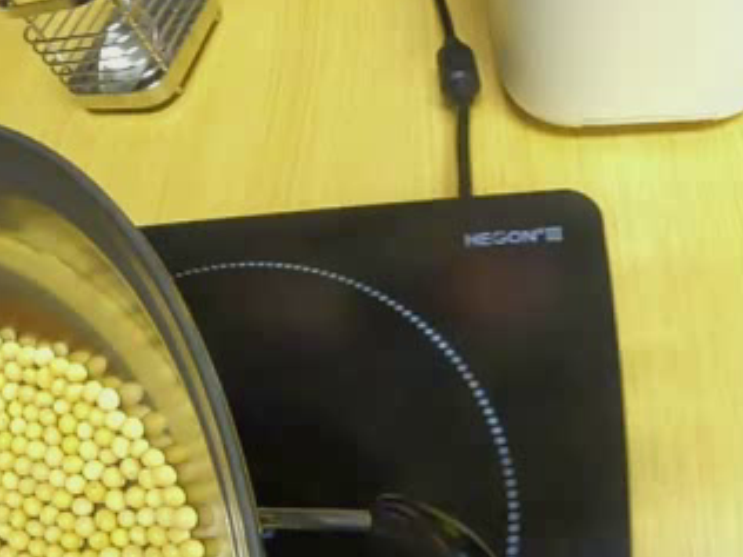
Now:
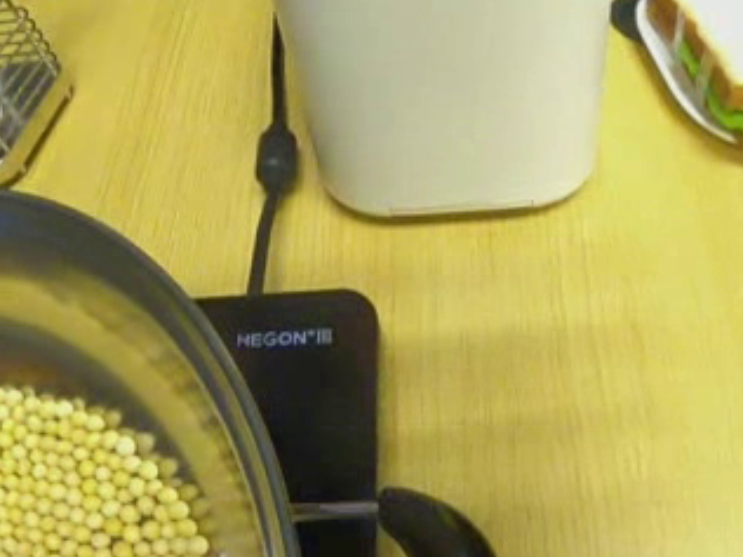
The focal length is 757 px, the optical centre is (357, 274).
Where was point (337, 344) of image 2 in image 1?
[567, 241]
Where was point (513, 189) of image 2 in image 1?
[697, 102]
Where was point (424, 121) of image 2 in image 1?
[616, 36]
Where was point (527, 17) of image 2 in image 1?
out of view
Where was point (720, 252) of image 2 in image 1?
out of view
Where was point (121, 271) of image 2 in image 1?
moved
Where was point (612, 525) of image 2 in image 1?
out of view
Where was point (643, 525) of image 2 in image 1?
out of view
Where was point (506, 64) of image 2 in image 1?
out of view
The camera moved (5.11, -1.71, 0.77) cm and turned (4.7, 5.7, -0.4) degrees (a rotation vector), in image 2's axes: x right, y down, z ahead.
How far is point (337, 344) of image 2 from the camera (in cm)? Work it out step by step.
In image 1: (567, 241)
Lens distortion: too large to triangulate
Estimated depth: about 25.4 cm
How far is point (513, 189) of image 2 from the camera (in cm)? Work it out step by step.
In image 1: (697, 102)
Lens distortion: too large to triangulate
Estimated depth: about 30.7 cm
